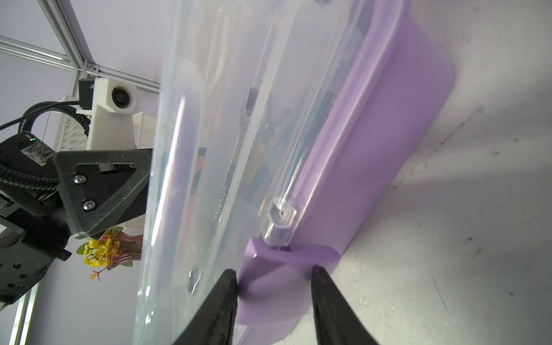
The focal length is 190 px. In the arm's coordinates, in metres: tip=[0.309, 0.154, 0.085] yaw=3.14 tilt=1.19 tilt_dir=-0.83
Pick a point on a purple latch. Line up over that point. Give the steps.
Purple latch: at (274, 287)
Where the gripper would land: (274, 280)
Offset right in the picture ≈ 0.003 m
Offset up in the picture ≈ -0.002 m
Picture right, in the arm's axes = (cos(yaw), sin(yaw)) = (cos(3.14), sin(3.14)) = (-1.000, 0.002)
Picture up, in the arm's axes = (-sin(yaw), cos(yaw)) = (-0.002, -1.000)
Move = offset right * picture right + offset up * picture up = 0.003 * (-1.000, 0.002) + (-0.002) * (-0.002, -1.000) = (-0.003, 0.002) m
Target = tip + move = (0.309, 0.154) + (-0.003, 0.002) = (0.306, 0.156) m
Distance to move = sqrt((-0.003)^2 + 0.002^2) = 0.004 m
Lined up before the move (within 0.02 m)? 0.004 < 0.02, so yes
